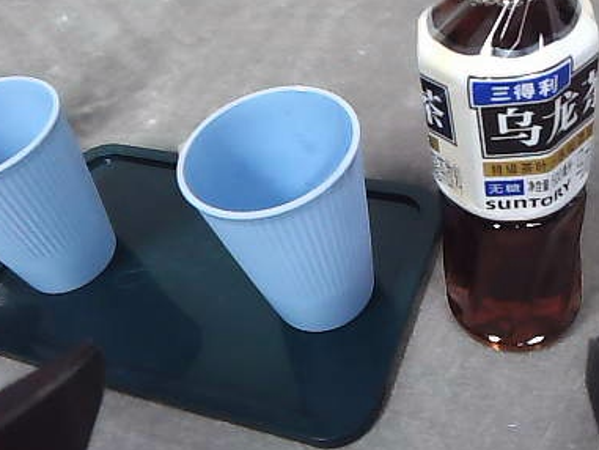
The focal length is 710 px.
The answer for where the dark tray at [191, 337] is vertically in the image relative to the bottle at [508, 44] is down.
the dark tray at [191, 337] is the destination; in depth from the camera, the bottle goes farther
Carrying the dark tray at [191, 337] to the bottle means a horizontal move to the right in the frame.
